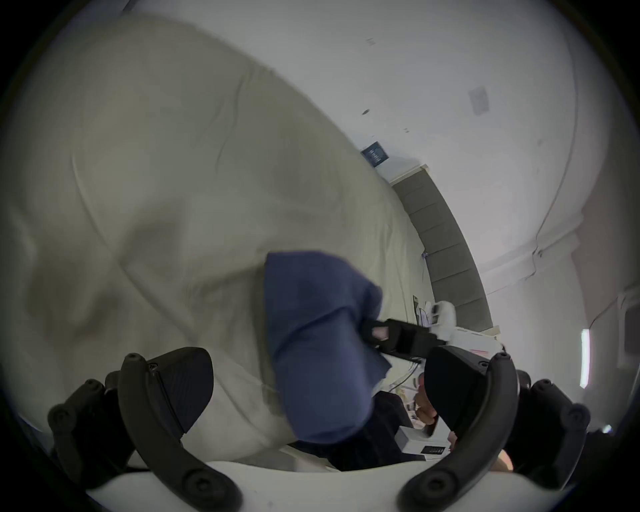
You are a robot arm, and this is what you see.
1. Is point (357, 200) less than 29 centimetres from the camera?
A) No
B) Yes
A)
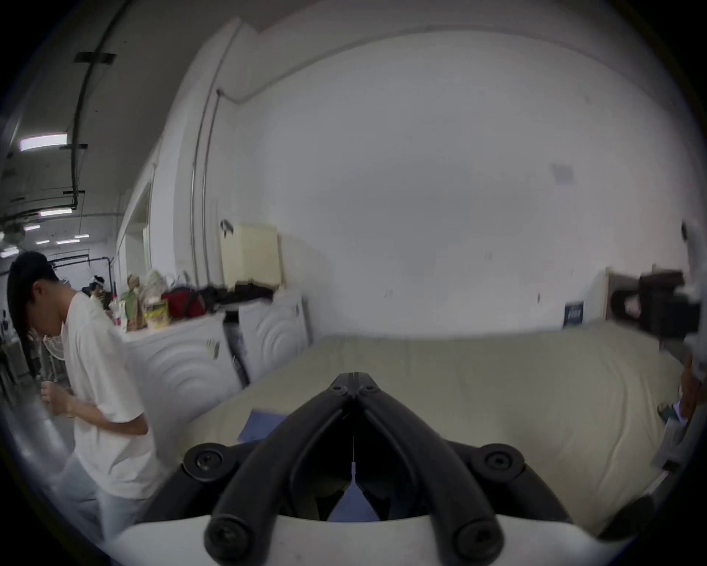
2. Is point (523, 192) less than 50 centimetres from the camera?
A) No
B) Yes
A)
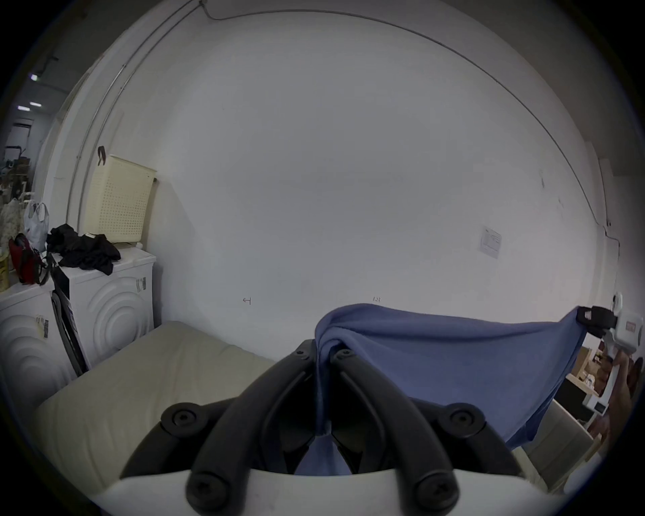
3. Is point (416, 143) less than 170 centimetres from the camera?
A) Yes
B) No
A)
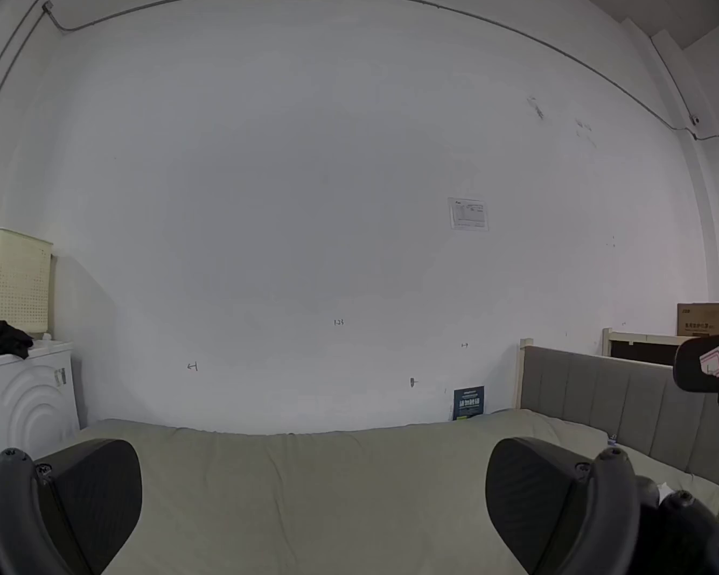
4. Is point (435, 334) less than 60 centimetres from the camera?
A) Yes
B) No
B)
